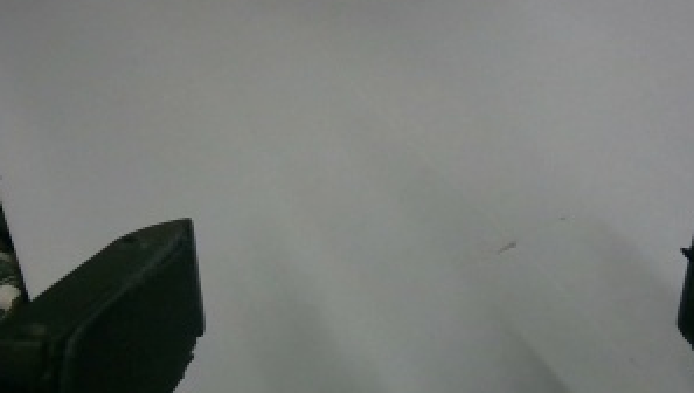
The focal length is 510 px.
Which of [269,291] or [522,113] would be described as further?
[522,113]

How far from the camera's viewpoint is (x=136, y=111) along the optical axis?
0.197 metres

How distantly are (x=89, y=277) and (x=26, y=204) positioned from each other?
0.127 meters

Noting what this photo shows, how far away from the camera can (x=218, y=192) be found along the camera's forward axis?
0.562 ft

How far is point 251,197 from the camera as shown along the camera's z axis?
0.169 meters

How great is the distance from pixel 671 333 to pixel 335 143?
11.7 centimetres

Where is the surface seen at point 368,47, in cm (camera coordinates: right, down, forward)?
(0.9, -5.8, 20.2)

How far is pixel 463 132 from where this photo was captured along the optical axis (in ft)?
0.566

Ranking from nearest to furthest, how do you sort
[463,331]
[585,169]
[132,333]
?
[132,333] → [463,331] → [585,169]

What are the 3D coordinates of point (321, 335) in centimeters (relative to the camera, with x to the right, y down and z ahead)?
(-0.7, 3.8, 14.0)

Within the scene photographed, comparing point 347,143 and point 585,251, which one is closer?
point 585,251

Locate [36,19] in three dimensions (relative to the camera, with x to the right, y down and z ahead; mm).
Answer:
(-135, -77, 237)

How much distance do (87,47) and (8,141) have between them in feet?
0.167

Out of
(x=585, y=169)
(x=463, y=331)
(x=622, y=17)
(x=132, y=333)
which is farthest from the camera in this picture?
(x=622, y=17)

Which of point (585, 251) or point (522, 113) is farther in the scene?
point (522, 113)

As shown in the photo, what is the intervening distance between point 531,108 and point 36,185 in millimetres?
173

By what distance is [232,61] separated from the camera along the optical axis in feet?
0.676

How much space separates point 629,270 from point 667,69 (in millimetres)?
88

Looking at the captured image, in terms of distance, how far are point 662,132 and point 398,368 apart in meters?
0.118

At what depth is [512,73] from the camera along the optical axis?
185 mm

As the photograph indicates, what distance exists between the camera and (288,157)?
176mm

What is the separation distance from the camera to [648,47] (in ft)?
0.605

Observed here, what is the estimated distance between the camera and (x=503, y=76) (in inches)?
7.27
